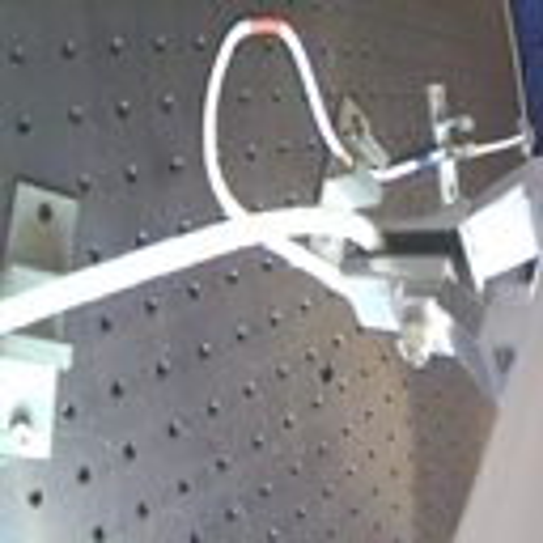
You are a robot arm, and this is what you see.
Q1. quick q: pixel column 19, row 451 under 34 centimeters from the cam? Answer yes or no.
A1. yes

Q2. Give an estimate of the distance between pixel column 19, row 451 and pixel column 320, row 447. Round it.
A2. 19 centimeters

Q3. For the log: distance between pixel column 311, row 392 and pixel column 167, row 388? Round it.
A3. 10 centimeters

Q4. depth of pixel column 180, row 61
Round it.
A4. 22 centimeters

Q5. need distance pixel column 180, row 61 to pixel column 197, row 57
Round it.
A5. 1 centimeter

